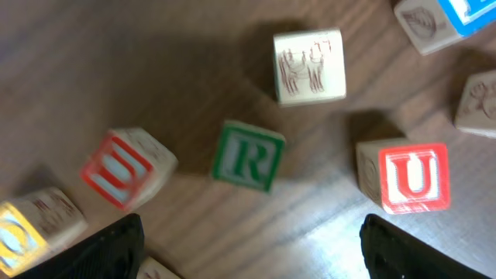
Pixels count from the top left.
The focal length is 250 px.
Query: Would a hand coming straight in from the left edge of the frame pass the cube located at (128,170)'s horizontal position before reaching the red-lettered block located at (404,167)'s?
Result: Yes.
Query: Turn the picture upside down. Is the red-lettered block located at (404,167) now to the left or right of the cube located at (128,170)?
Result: Left.
